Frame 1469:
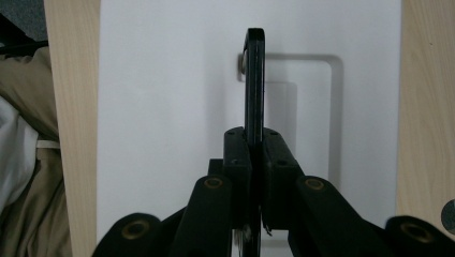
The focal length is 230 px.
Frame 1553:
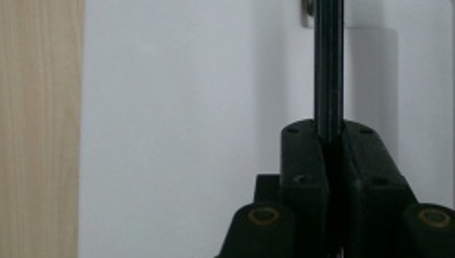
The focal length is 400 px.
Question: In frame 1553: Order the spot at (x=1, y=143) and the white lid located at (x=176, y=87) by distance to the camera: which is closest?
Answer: the white lid located at (x=176, y=87)

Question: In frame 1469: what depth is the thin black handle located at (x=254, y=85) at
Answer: about 9.2 centimetres

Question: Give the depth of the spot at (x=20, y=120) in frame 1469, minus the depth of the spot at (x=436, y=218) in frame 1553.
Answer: 30.0 centimetres

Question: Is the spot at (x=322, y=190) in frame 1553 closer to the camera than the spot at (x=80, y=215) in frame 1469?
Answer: yes

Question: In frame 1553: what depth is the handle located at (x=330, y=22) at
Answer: about 8.7 centimetres

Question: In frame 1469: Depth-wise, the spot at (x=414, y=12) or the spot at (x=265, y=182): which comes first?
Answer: the spot at (x=265, y=182)

